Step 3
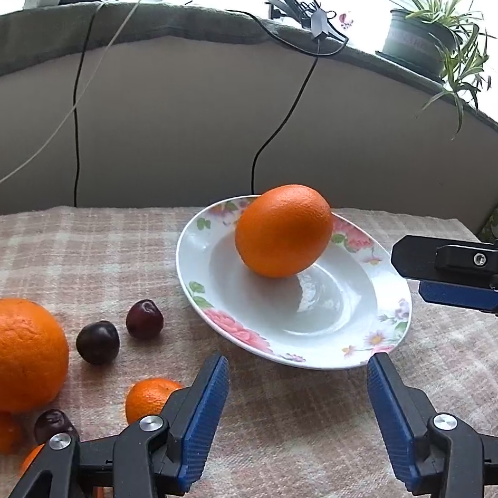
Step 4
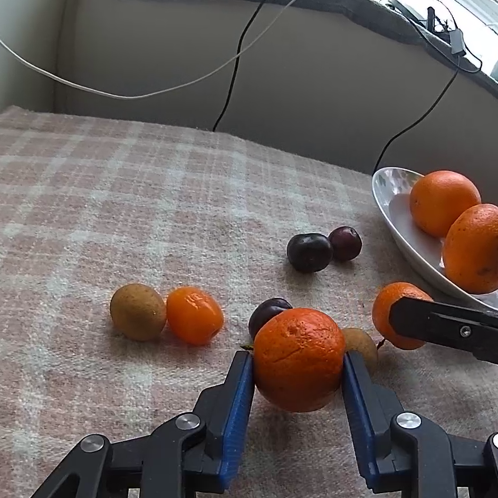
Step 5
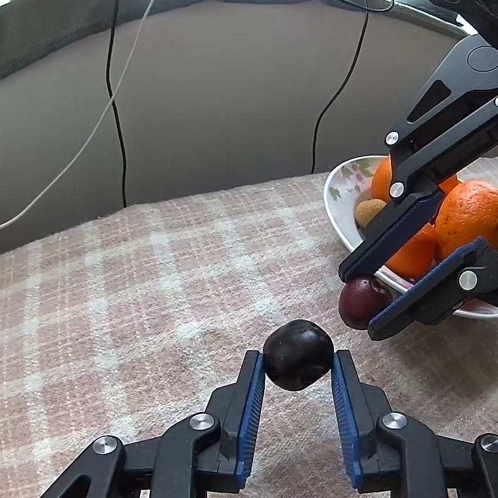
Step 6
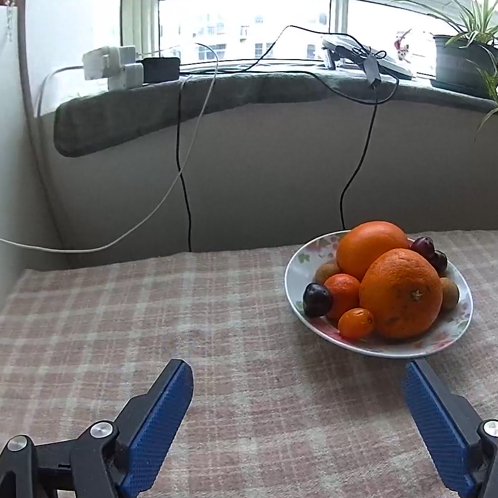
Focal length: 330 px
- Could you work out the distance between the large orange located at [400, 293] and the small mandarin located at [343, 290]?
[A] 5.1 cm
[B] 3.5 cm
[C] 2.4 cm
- A
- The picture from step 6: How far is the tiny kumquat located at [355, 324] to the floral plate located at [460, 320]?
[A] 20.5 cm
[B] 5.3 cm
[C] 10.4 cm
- C
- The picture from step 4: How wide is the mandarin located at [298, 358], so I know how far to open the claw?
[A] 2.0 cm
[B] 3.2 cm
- B
